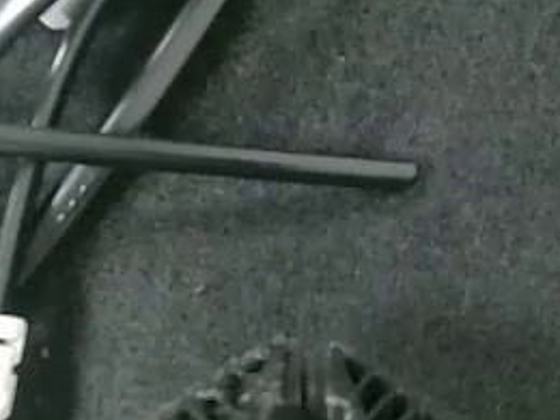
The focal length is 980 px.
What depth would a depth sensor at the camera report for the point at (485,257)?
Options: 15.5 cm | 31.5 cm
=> 15.5 cm
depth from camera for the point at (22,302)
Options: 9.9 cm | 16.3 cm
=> 16.3 cm
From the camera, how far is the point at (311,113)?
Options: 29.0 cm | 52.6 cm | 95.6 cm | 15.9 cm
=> 15.9 cm
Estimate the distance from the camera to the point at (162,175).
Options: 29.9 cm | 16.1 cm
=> 16.1 cm
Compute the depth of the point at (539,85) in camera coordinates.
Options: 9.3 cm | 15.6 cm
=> 15.6 cm
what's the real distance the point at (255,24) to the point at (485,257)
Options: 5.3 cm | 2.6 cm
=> 5.3 cm
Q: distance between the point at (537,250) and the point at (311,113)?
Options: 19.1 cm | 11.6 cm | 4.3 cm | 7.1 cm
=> 4.3 cm
